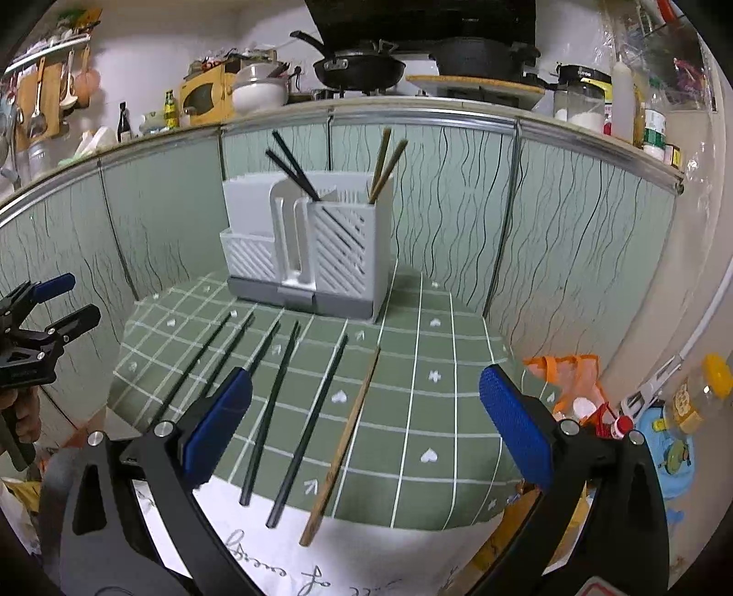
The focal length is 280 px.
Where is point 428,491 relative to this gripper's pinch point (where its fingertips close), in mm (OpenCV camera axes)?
(54, 132, 62)

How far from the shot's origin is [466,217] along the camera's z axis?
0.595 metres

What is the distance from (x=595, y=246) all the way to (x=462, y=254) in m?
0.332

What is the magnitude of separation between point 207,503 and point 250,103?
0.938 m

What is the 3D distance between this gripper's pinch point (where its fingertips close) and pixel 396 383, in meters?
0.181

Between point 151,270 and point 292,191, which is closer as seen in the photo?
point 292,191

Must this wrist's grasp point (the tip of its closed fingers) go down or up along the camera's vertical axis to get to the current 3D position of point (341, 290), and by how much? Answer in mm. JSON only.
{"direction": "up", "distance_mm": 40}

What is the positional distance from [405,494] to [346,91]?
1144 millimetres

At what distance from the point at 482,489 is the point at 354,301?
0.268 metres

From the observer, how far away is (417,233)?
0.671 metres

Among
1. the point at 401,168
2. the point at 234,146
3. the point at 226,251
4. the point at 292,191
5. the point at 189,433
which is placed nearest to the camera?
the point at 189,433

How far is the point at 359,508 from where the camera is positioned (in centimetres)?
18.1

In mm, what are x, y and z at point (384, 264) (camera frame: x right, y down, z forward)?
(28, -38, 379)

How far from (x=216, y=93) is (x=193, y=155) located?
435mm

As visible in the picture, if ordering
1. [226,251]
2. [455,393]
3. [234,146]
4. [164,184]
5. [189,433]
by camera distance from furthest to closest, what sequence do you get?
[234,146] > [164,184] > [226,251] > [455,393] > [189,433]

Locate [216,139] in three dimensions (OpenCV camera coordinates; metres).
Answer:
(-0.510, -0.530, 0.770)

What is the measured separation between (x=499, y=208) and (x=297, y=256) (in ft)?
1.473

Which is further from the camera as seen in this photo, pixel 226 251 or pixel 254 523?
pixel 226 251

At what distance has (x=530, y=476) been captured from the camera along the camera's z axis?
61 mm

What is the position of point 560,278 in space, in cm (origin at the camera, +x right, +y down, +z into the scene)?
(45.5, -3.5, 53.6)

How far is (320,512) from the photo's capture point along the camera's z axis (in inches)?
6.96

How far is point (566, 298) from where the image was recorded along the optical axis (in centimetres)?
55.1

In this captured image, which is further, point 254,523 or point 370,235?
point 370,235

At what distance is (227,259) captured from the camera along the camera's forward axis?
1.298 ft

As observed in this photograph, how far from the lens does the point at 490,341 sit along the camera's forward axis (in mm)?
346

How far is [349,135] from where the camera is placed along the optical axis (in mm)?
614

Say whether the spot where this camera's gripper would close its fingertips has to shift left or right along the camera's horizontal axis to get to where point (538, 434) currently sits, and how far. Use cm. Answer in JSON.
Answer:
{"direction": "right", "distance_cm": 5.1}
